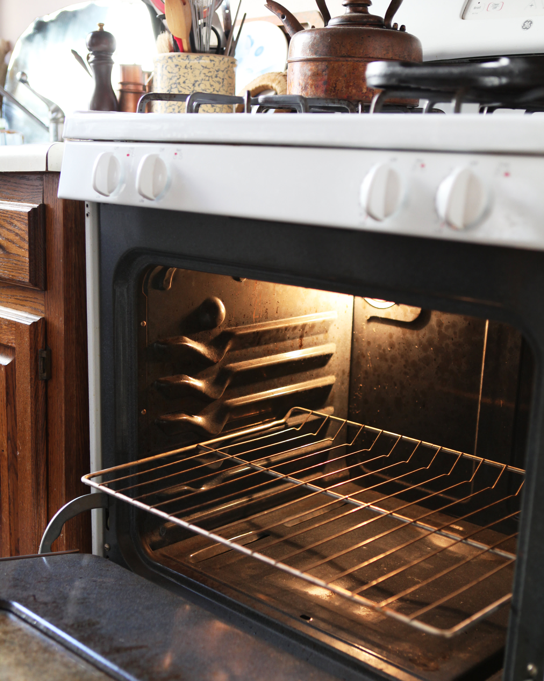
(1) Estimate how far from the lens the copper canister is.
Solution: 2.29 m
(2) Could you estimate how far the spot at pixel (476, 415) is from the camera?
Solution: 1.94 m
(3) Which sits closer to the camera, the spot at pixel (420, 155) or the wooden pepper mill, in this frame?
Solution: The spot at pixel (420, 155)
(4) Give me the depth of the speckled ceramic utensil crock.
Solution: 2.04 m
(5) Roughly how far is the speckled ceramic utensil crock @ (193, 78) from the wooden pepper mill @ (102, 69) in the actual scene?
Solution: 0.31 m
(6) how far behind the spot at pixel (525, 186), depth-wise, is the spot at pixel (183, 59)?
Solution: 0.73 m
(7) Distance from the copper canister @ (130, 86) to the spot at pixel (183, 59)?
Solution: 0.29 m
